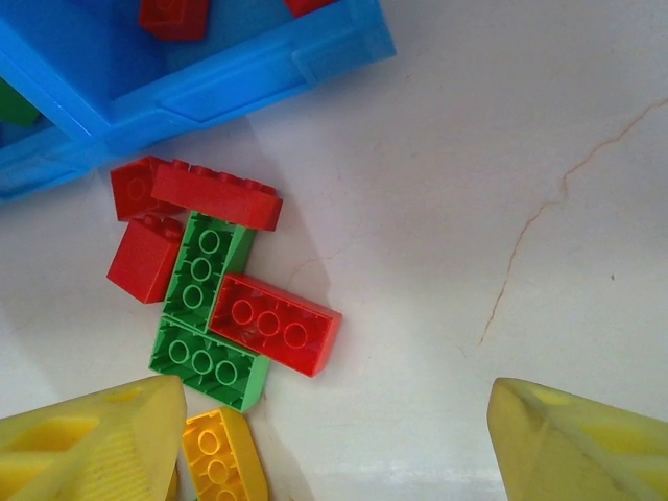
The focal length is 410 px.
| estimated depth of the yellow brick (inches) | 9 |
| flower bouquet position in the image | not in view |
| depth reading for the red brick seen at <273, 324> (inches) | 8 |
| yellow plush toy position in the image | no yellow plush toy in view |
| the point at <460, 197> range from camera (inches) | 8 |
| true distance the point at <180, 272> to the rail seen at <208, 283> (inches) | can't see any rail |
